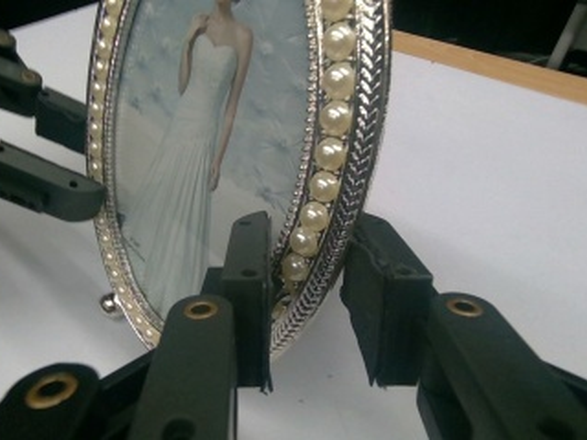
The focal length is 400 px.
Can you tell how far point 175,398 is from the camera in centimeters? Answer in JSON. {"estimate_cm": 5.0}
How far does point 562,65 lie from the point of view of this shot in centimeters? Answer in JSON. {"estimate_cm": 145.0}
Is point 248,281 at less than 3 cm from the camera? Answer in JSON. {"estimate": false}
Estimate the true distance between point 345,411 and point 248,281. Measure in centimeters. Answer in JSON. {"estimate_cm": 11.0}
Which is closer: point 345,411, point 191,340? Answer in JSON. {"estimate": "point 191,340"}
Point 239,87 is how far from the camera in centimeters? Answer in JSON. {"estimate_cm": 11.4}
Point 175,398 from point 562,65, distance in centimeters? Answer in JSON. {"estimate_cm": 179.2}
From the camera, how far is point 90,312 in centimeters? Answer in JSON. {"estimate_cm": 18.4}
